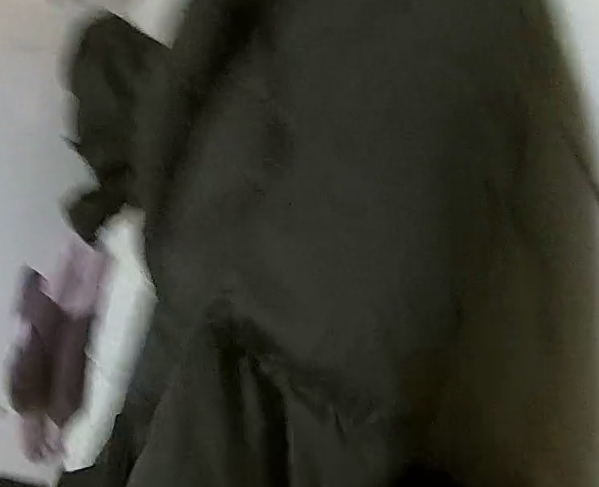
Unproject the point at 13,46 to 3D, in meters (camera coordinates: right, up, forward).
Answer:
(-0.902, 0.703, 1.373)

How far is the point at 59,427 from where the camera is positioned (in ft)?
2.28

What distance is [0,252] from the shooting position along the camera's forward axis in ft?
3.73

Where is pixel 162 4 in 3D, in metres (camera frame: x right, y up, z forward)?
(-0.277, 0.553, 1.009)

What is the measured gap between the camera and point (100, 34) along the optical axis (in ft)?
3.16

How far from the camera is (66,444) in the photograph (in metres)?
0.64

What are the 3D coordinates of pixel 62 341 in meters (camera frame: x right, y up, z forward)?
(-0.372, -0.154, 0.709)

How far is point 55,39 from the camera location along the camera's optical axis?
55.86 inches

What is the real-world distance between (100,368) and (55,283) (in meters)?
0.19

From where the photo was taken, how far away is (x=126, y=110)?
3.044 feet

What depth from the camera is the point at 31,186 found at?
124.2 cm

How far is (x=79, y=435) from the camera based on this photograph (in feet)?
2.03

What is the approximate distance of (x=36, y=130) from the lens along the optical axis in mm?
1309
